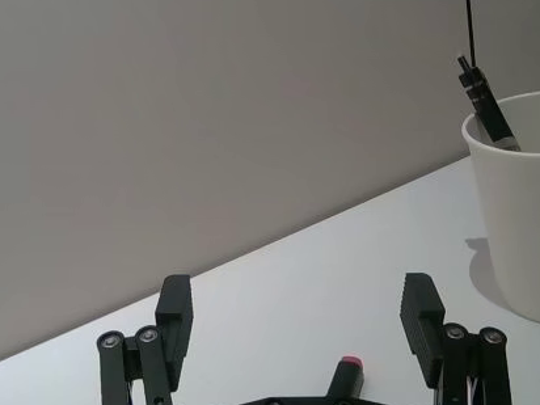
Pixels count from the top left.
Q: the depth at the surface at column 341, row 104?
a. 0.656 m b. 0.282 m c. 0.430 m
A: c.
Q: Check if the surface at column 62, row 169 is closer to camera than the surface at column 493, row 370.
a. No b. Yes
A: a.
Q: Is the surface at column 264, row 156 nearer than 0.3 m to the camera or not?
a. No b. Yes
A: a.
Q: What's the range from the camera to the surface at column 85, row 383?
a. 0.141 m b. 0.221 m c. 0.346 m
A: c.
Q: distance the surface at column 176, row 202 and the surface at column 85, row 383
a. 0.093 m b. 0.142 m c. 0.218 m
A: b.
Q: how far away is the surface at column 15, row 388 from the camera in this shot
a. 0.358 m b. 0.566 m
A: a.
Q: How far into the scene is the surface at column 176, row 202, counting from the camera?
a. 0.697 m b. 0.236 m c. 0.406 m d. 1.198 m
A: c.
